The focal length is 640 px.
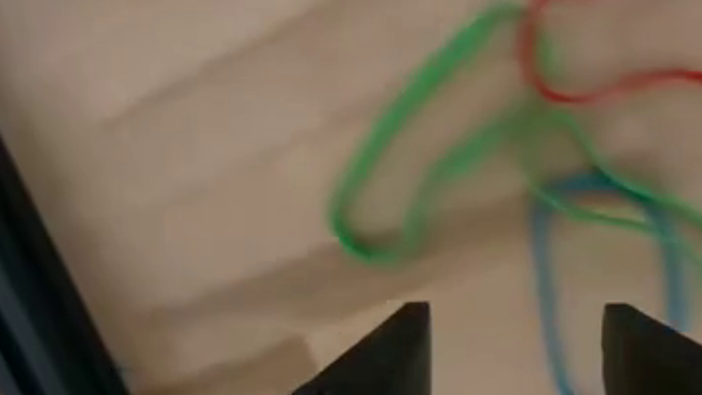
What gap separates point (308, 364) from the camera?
18.4 centimetres

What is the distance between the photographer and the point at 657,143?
15.2cm

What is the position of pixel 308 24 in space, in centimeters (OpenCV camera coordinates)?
(-1.0, -4.5, 17.0)

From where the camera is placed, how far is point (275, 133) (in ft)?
0.58

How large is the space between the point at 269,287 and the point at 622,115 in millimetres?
106

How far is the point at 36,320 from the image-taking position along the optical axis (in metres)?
0.19

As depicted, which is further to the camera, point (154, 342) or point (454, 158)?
point (154, 342)

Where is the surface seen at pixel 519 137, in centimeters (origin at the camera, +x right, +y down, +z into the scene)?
(4.3, -1.5, 16.0)

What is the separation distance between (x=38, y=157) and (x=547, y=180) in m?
0.14

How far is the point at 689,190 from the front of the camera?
5.95 inches

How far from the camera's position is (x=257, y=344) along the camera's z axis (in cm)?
18.7

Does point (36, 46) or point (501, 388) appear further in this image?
point (36, 46)

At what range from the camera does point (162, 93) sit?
7.21 inches

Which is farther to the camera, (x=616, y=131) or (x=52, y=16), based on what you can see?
(x=52, y=16)

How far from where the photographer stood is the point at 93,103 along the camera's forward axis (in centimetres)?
18.9

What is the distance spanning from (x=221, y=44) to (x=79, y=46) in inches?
1.62

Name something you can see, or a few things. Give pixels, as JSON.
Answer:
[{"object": "red band", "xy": [671, 24]}, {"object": "green band", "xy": [454, 155]}, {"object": "blue band", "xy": [582, 293]}]

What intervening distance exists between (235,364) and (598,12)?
138mm
